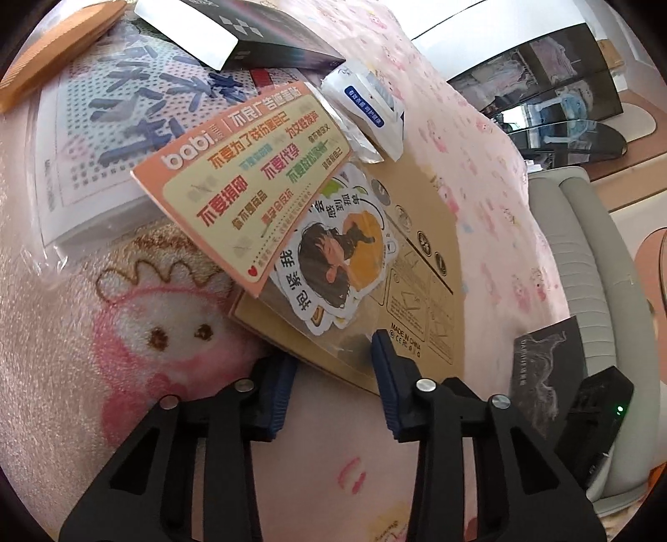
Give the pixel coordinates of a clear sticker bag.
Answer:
(334, 267)

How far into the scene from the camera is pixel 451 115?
2.178ft

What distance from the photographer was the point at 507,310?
35.0cm

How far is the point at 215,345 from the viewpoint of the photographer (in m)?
0.08

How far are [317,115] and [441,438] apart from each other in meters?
0.15

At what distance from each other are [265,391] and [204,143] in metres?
0.08

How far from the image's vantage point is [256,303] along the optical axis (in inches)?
3.32

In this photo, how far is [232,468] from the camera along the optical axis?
43mm

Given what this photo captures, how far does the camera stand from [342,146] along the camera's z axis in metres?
0.14

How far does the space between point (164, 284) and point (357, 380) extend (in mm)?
90

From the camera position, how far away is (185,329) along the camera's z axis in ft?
0.24

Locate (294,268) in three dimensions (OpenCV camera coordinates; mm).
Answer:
(-14, -1, 96)

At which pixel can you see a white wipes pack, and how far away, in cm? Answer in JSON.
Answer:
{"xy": [371, 104], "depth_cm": 18.9}

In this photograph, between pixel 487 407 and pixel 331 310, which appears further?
pixel 331 310

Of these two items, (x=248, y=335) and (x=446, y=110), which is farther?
(x=446, y=110)

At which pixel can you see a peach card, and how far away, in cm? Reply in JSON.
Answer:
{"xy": [246, 184], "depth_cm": 8.2}

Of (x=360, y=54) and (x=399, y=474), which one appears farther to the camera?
(x=360, y=54)

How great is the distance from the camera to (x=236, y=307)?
0.08 meters

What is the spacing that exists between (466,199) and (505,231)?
0.19 metres

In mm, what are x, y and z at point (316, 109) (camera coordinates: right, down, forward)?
(-9, -92, 124)
